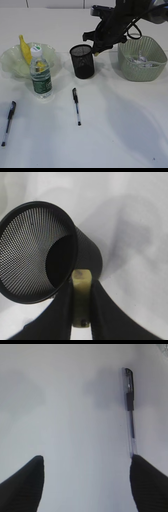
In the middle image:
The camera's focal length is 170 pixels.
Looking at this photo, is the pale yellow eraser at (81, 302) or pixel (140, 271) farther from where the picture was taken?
Pixel (140, 271).
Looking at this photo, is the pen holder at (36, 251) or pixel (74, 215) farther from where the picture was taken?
Pixel (74, 215).
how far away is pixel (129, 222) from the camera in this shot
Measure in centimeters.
I'd say 23.1 cm.
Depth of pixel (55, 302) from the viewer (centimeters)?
Estimated at 8.9 cm.
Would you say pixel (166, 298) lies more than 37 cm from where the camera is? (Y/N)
N
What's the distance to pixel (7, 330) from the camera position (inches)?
Roughly 9.7 in.
